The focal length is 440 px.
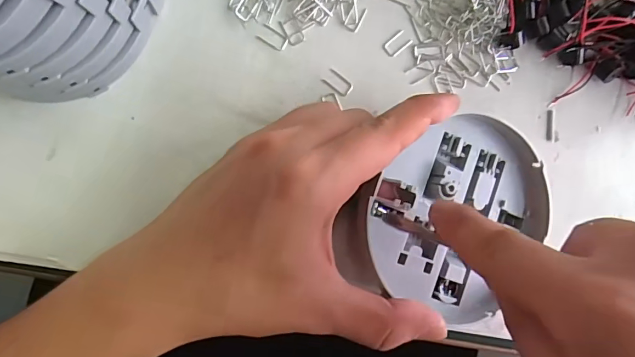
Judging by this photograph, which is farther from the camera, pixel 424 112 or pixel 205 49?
pixel 205 49

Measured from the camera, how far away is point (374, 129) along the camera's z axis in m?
0.184

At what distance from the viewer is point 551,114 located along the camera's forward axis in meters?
0.256

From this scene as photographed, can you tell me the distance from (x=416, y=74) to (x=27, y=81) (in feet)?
0.625

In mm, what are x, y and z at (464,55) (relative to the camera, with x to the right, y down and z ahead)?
(84, -70, 250)

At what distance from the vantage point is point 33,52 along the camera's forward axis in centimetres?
17.1

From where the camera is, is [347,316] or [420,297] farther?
[420,297]

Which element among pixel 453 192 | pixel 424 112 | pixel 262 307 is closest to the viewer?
pixel 262 307

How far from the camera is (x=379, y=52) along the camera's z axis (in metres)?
0.245

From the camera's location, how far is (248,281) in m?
0.168

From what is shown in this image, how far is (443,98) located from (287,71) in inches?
3.34

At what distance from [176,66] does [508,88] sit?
0.611ft

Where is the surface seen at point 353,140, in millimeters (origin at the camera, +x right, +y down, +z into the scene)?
(14, -15, 177)

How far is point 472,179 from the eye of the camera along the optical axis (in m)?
0.228

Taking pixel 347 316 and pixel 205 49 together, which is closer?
pixel 347 316

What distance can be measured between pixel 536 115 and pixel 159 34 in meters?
0.215

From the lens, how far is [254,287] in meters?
0.169

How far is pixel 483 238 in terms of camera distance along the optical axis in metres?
0.161

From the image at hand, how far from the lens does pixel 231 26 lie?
23.4 centimetres

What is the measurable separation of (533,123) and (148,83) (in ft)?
0.706

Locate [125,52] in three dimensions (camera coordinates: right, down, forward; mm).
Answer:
(-94, -62, 215)

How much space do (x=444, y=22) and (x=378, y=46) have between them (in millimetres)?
40

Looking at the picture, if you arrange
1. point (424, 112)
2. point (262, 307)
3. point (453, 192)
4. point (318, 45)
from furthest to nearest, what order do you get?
point (318, 45) → point (453, 192) → point (424, 112) → point (262, 307)
